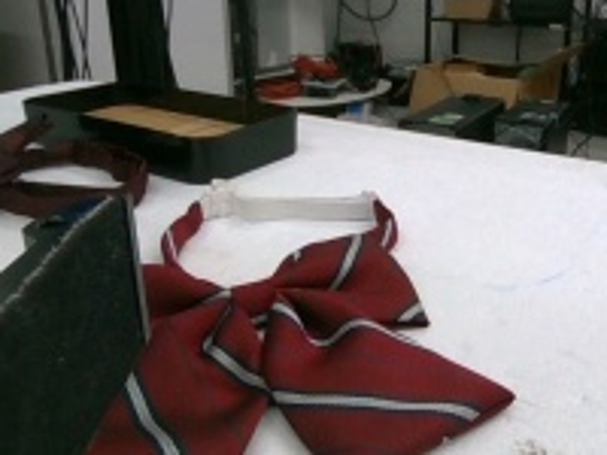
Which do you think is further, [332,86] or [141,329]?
[332,86]

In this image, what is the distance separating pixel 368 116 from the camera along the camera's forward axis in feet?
9.730

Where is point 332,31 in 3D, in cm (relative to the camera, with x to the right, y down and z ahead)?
(16.4, -108.4, 360.2)

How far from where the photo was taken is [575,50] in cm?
260.9

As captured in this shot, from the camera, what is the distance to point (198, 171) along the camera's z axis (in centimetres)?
40.5

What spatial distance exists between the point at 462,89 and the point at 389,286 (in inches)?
98.84

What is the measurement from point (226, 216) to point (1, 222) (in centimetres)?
11.6

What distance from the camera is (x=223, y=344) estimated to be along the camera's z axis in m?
0.233

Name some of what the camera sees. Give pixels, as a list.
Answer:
- striped bow tie (292, 344)

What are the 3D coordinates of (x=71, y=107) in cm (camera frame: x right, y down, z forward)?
(-18.2, -9.6, 53.9)

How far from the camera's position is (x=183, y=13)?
249.7 centimetres

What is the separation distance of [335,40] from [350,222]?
344.6cm

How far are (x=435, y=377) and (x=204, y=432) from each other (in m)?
0.069

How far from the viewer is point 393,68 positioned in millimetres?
3415

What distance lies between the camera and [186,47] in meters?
2.552

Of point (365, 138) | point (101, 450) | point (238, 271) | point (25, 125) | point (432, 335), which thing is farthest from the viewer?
point (365, 138)

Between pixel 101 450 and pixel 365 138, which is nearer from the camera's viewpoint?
pixel 101 450

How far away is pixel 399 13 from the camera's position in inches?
134.66
